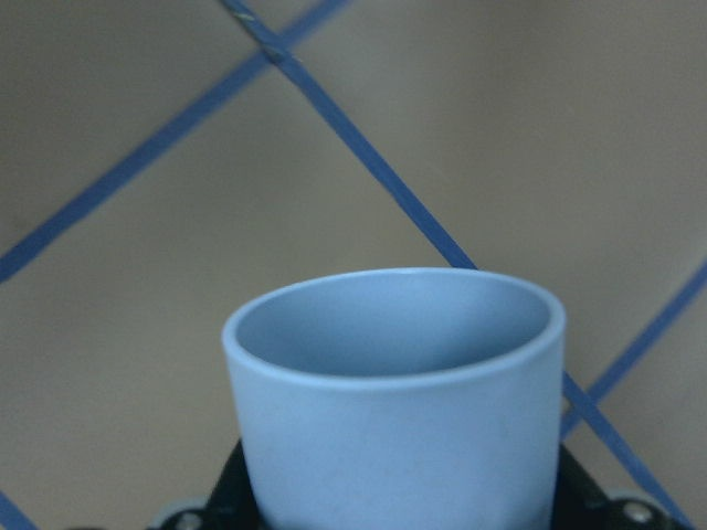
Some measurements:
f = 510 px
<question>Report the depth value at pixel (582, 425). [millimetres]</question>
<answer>283 millimetres.</answer>
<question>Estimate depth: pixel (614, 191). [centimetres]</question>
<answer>29.2 centimetres.</answer>
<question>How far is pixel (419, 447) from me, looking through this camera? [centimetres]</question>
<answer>9.8 centimetres.</answer>
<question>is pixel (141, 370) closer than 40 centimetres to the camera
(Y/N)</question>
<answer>Y.</answer>
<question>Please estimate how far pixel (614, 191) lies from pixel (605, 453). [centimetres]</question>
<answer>14.7 centimetres.</answer>
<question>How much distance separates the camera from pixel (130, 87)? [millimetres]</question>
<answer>250 millimetres.</answer>
